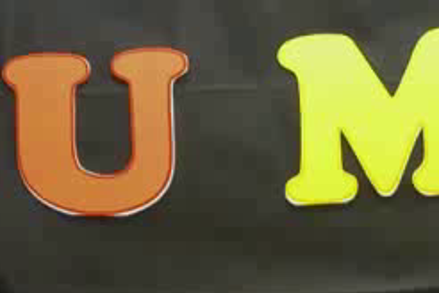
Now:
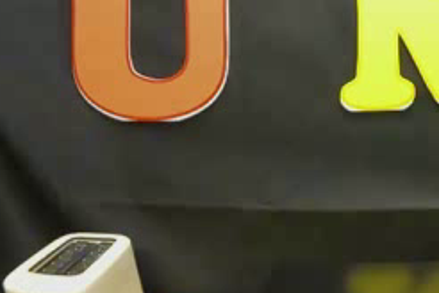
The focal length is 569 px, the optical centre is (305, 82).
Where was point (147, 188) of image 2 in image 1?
[98, 279]
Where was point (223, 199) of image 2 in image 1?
[173, 290]
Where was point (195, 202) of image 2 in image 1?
[147, 292]
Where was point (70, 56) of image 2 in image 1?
[15, 150]
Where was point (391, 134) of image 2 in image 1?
[335, 225]
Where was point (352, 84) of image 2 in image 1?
[296, 180]
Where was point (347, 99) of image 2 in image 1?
[291, 193]
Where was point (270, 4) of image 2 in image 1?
[214, 102]
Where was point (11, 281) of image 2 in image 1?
out of view
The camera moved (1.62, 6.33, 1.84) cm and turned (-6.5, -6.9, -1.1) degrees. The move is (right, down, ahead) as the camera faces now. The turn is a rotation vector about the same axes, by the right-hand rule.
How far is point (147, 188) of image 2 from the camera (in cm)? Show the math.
Match in image 1: (98, 279)
Lens distortion: too large to triangulate
Estimated depth ≈ 83.1 cm
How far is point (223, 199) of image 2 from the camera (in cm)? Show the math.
Match in image 1: (173, 290)
Lens distortion: too large to triangulate
Estimated depth ≈ 81.7 cm
